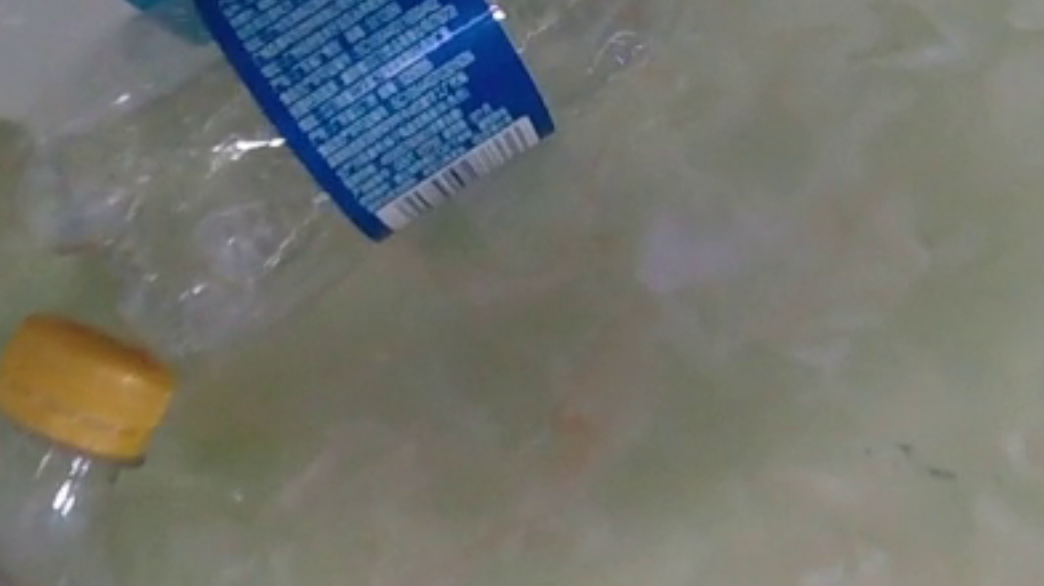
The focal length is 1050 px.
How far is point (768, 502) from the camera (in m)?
0.208
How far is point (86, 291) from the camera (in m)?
0.235
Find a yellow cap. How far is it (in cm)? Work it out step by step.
Pixel: (57, 403)
Edge pixels: (56, 442), (103, 332)
Span in pixels = √((103 − 56)² + (442 − 332)²) = 120 px
Actual span ≈ 2.1 cm
Depth = focal length × actual span / span in pixels = 1050 × 2.1 / 120 = 18.4 cm
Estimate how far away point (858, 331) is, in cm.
21.0
